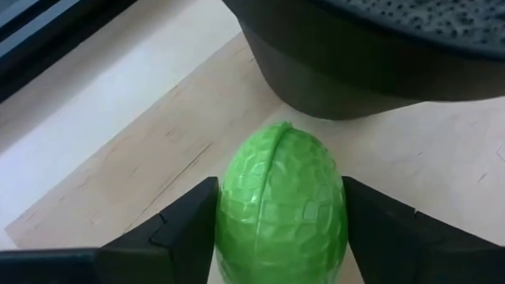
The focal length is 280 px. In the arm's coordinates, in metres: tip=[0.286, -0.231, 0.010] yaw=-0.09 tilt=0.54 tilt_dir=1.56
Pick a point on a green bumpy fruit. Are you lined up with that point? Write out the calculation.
Green bumpy fruit: pixel (281, 212)
Spot straight below the gripper: (285, 188)
Offset right in the image ~ -0.003 m
Offset up in the image ~ -0.007 m
Image right, in the arm's axes = (cos(yaw), sin(yaw)) = (cos(-0.09), sin(-0.09)) = (0.996, -0.090)
Image up, in the arm's axes = (-sin(yaw), cos(yaw)) = (0.090, 0.996)
Move = offset right * image right + offset up * image up = -0.003 * (0.996, -0.090) + (-0.007) * (0.090, 0.996) = (-0.004, -0.007) m
New position = tip + move = (0.286, -0.231) + (-0.004, -0.007) = (0.282, -0.238) m
Distance to move = sqrt((-0.004)**2 + (-0.007)**2) = 0.008 m
Lined up (within 0.02 m)? 0.008 < 0.02, so yes
